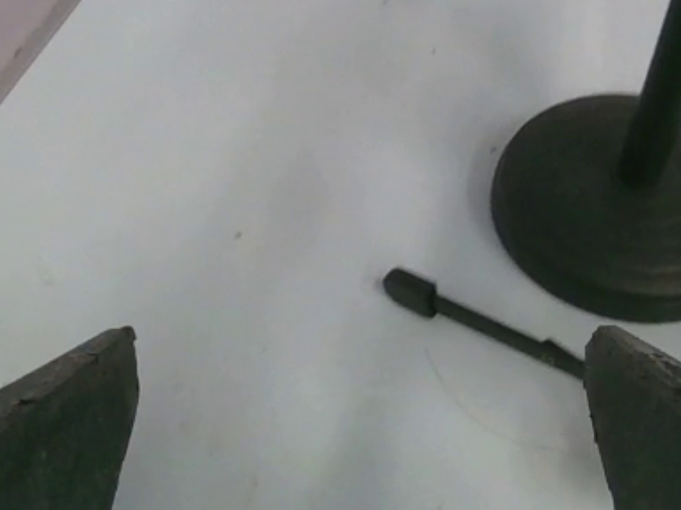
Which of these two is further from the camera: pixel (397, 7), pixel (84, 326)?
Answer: pixel (397, 7)
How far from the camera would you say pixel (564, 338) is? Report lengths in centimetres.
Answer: 27.4
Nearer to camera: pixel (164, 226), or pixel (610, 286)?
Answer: pixel (610, 286)
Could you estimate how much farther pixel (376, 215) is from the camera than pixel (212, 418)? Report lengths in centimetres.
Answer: 4.9
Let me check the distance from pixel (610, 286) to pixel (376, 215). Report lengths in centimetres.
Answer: 9.7
